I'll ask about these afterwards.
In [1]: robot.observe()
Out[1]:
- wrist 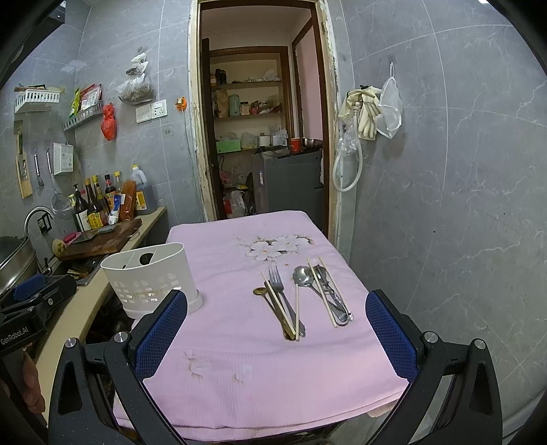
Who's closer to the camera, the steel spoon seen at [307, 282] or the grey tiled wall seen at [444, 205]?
The steel spoon.
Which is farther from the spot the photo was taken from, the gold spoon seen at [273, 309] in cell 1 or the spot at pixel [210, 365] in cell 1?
The gold spoon seen at [273, 309] in cell 1.
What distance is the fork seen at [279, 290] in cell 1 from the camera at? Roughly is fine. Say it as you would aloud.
Forty-one centimetres.
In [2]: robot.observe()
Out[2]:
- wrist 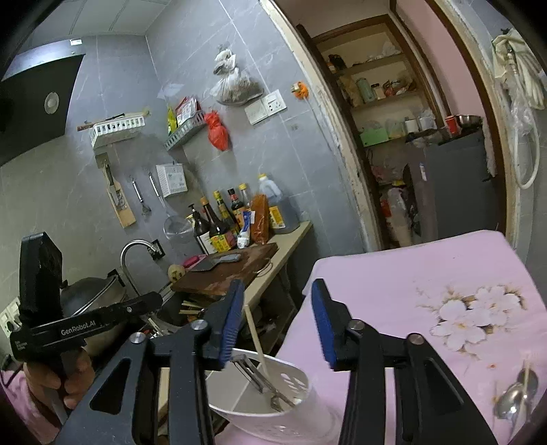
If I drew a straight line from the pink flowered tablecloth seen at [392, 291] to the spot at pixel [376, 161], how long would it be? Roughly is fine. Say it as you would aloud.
One hundred seventy-four centimetres.
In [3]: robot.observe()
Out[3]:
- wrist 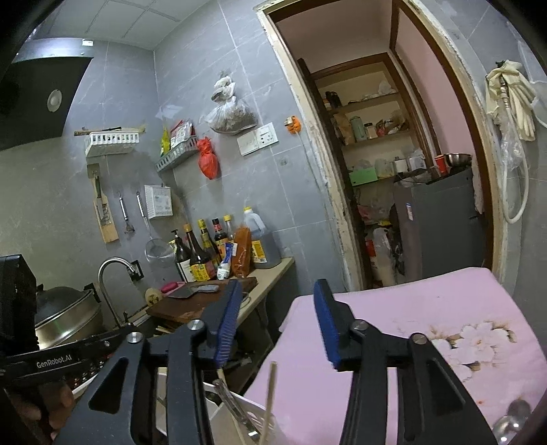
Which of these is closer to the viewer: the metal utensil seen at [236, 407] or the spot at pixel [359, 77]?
The metal utensil seen at [236, 407].
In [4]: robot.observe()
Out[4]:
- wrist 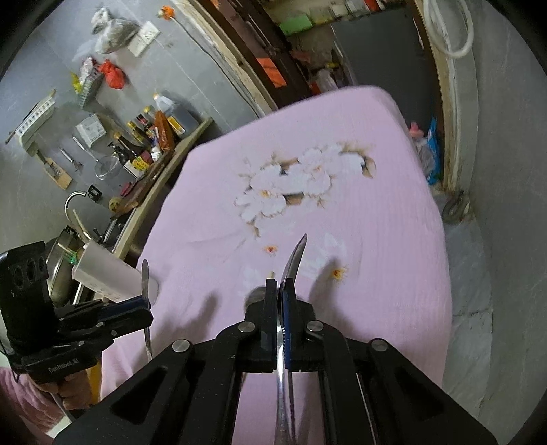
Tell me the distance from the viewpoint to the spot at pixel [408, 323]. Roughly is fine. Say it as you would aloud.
Eleven centimetres.
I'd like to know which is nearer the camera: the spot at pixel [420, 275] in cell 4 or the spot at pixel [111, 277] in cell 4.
The spot at pixel [420, 275] in cell 4.
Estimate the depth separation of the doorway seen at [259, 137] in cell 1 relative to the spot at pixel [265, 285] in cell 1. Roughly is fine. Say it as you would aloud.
One hundred sixty-four centimetres.
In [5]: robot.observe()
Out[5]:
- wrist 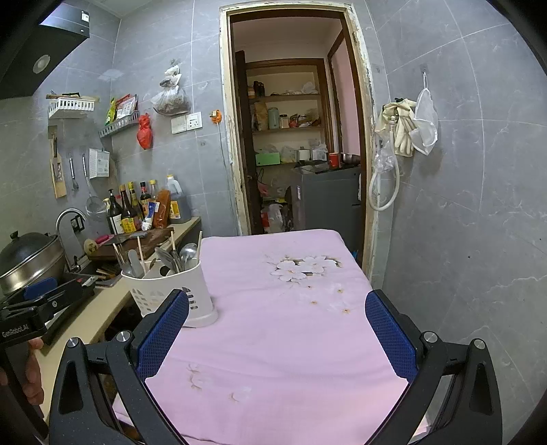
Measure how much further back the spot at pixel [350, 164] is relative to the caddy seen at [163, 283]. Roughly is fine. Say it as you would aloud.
One hundred ten centimetres.
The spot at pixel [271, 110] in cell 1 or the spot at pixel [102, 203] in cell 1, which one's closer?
The spot at pixel [102, 203] in cell 1.
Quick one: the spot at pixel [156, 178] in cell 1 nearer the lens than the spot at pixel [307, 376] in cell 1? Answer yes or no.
No.
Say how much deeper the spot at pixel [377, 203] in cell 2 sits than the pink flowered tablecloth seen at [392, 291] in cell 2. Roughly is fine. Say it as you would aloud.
One hundred twelve centimetres.
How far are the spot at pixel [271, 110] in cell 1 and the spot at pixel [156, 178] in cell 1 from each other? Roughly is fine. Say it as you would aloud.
One hundred sixty-three centimetres.
